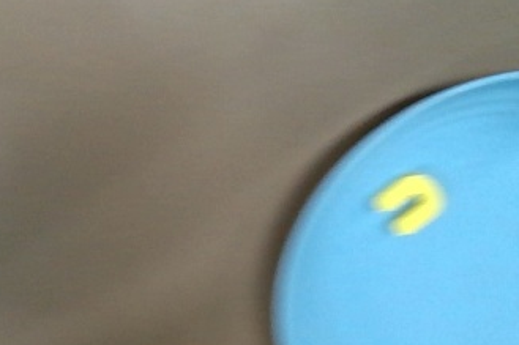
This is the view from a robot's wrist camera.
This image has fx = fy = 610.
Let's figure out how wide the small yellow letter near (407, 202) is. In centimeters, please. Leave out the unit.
2.2
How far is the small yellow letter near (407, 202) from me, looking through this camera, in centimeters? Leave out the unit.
27.1
